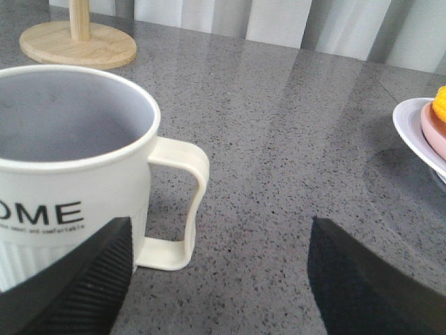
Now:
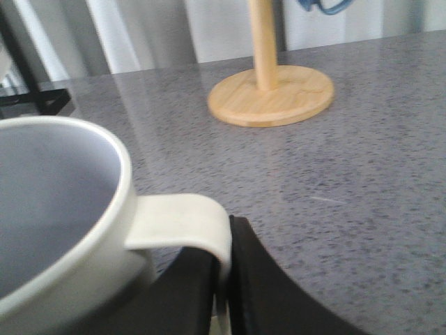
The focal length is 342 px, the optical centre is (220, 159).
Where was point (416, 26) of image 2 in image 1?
[240, 32]
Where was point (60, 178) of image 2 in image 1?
out of view
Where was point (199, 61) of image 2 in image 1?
[49, 3]
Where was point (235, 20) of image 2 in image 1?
out of view
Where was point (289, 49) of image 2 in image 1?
[135, 18]
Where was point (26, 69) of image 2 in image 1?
out of view
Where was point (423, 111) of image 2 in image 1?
[181, 87]
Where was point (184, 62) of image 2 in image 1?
out of view
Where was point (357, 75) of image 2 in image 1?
[164, 53]
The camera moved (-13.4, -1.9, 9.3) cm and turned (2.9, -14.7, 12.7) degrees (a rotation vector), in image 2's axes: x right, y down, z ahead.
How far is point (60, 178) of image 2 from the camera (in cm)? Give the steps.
Match in image 1: out of view, so can't triangulate
Estimated depth: about 14.0 cm
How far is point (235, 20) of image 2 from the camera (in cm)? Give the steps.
Match in image 1: out of view, so can't triangulate
Estimated depth: about 47.0 cm
